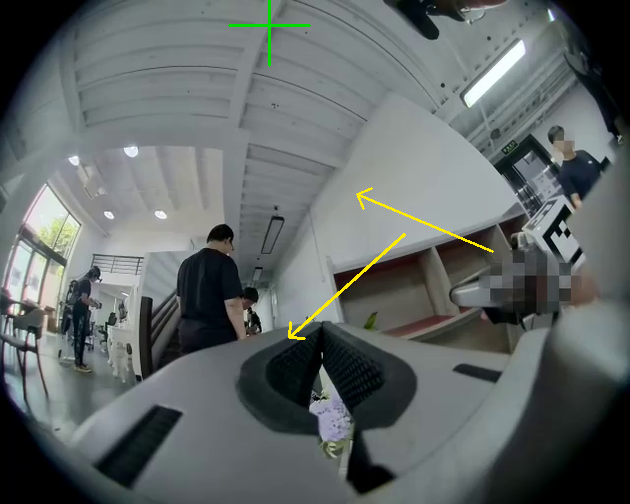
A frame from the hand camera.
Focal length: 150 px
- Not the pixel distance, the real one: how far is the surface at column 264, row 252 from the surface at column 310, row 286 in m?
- Around 1.07 m
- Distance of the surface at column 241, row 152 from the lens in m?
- Around 1.13 m
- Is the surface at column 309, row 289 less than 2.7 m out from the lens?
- Yes
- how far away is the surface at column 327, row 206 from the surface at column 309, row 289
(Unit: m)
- Around 1.16 m
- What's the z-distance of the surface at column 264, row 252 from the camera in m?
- Around 2.53 m
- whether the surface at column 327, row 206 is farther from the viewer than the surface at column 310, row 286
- No
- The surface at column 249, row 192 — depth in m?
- Around 1.74 m
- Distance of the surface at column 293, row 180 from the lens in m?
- Around 1.71 m
